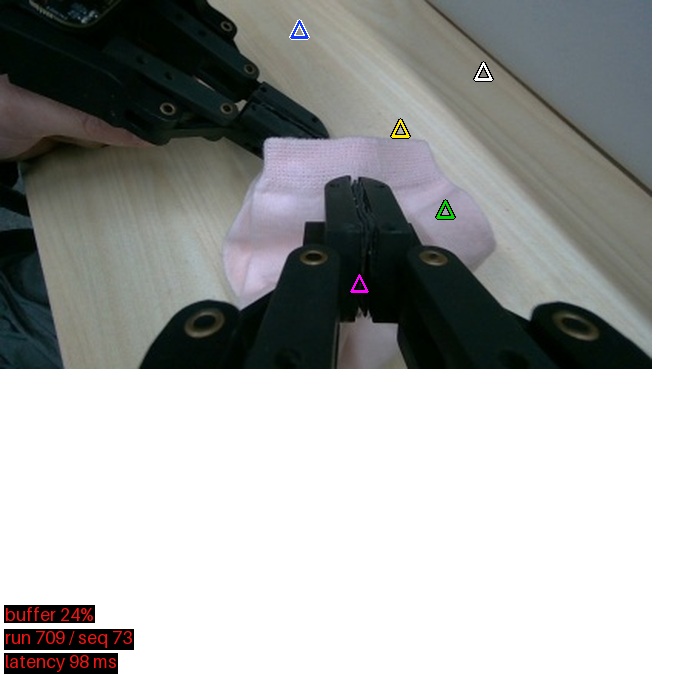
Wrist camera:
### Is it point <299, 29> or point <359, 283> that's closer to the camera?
point <359, 283>

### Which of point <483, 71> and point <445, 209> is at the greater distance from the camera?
point <483, 71>

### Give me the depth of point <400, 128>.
about 17.5 cm

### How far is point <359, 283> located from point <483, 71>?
about 15.9 cm

